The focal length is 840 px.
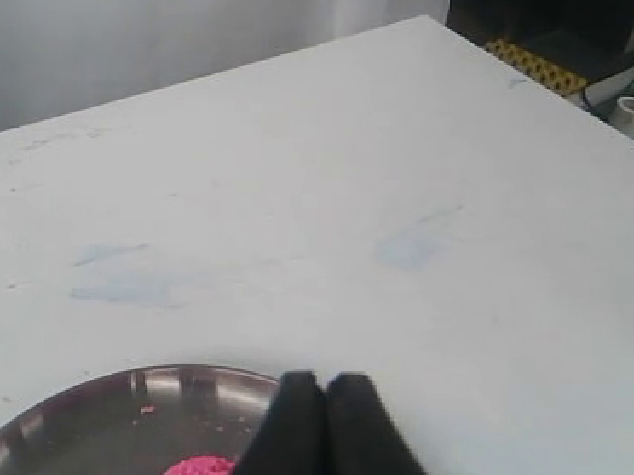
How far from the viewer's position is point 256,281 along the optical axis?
1.958 feet

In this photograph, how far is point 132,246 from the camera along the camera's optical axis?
0.61m

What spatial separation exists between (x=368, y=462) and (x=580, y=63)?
107.84 inches

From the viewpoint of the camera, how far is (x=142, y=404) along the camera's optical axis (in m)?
0.50

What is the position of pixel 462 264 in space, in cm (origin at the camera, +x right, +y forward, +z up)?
(11.2, 64.3, -2.1)

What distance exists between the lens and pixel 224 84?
82.7 cm

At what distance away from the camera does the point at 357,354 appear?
556 mm

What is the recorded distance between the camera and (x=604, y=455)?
1.712ft

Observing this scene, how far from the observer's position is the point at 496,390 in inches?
21.62

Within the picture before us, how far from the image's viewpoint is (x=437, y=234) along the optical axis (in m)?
0.67

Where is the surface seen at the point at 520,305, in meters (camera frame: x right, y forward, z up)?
(0.149, 0.617, -0.050)

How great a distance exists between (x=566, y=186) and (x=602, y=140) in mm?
107

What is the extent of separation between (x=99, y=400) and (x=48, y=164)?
26.2 cm

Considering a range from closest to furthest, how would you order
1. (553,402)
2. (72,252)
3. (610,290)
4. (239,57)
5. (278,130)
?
(553,402) < (72,252) < (610,290) < (278,130) < (239,57)

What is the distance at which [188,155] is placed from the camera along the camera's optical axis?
71.3 centimetres

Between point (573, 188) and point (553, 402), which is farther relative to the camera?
point (573, 188)

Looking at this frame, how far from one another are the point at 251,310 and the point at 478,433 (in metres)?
0.17

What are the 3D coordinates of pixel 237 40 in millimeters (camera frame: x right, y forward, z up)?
(-89, 934, 222)

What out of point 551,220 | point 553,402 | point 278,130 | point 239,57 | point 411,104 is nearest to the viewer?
point 553,402

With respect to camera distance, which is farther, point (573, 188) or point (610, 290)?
point (573, 188)

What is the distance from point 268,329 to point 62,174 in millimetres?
232

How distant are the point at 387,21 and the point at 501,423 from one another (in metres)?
0.66

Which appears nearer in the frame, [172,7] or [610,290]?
[610,290]
